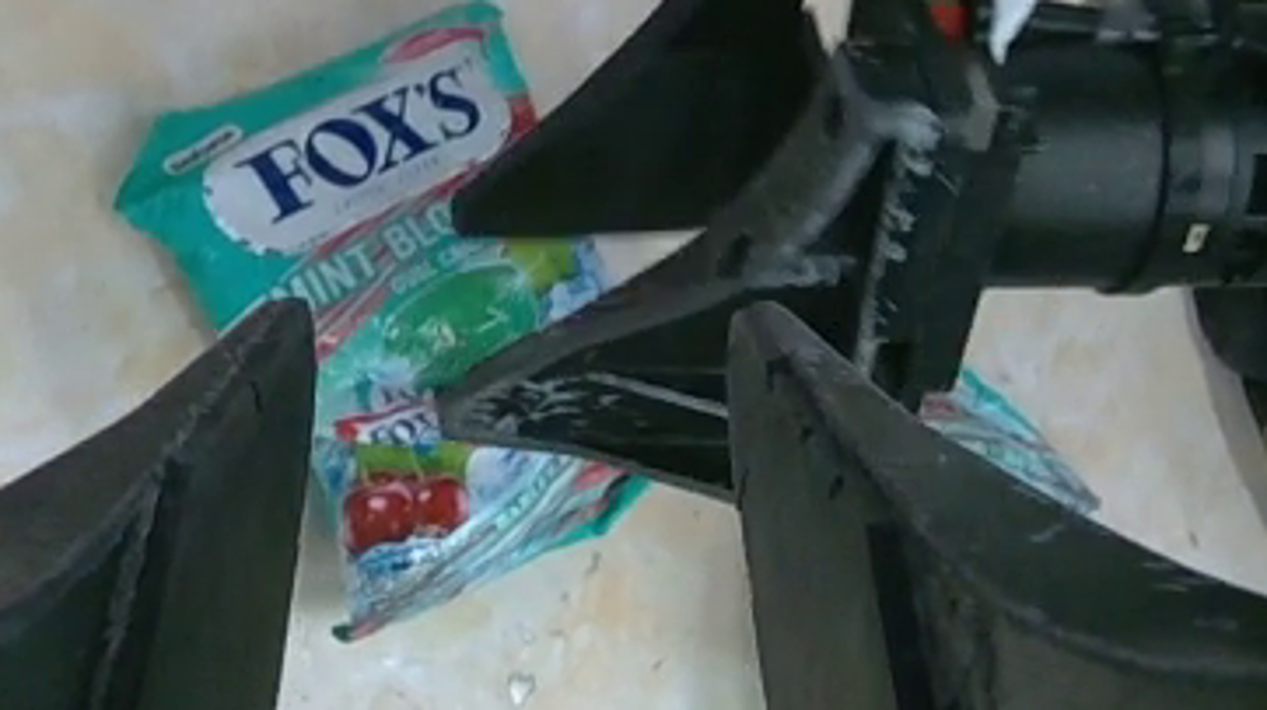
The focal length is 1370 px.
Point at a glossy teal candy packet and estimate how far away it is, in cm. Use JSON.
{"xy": [306, 187], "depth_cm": 36.0}
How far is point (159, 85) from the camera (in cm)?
37.7
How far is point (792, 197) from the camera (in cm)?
22.5
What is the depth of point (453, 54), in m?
0.40
